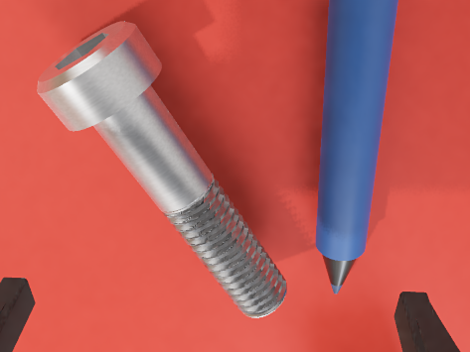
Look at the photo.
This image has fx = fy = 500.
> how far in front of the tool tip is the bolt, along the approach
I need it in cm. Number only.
1.8
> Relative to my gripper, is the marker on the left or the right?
right
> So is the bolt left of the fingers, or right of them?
left
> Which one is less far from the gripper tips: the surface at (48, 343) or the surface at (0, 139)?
surface at (0, 139)
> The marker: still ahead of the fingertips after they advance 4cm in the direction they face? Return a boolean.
False
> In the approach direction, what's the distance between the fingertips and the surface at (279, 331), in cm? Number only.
3.7
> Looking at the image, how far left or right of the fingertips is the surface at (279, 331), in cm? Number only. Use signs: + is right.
1.9
